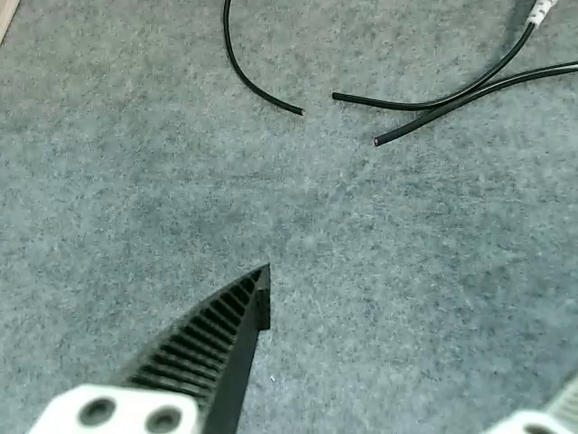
How distant is the surface at [369, 373] from the surface at [471, 159] in millimeters? Number only.
=> 126
Given the surface at [471, 159] and the surface at [151, 173], return the one farther from the camera.
=> surface at [151, 173]
Tell me the distance from the camera to the surface at [369, 373]. (in millimeters) Number only.
=> 208
Tell me how far into the scene the surface at [293, 369] sits, measured from the camera. (in millimeters) Number only.
=> 217
I need to know: is the surface at [302, 210] over 300 mm from the camera?
=> No
So how far away from us is the surface at [101, 166] in this picture in millimeters? Number only.
=> 281
If I drew a straight line from the surface at [293, 369] to the surface at [151, 173], how long would it be in millimeters? Number only.
=> 154
Report the point-to-point distance between the surface at [101, 166] and the surface at [47, 19]. (in millimeters) Number only.
=> 152
